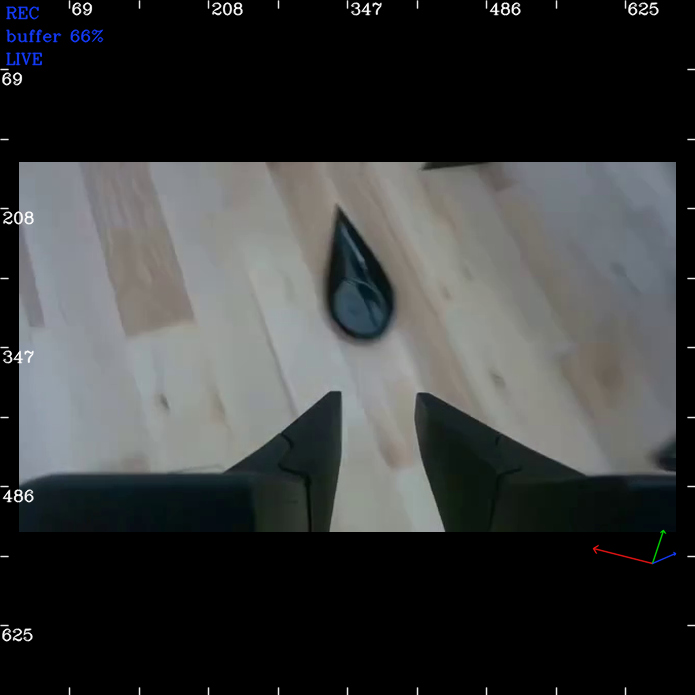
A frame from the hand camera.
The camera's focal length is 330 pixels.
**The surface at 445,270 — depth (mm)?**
267 mm

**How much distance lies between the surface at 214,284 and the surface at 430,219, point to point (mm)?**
181 mm

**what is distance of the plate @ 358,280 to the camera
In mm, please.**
250 mm

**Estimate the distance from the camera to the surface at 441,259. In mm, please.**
269 mm

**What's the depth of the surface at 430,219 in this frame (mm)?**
277 mm

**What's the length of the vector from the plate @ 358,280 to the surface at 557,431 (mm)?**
184 mm

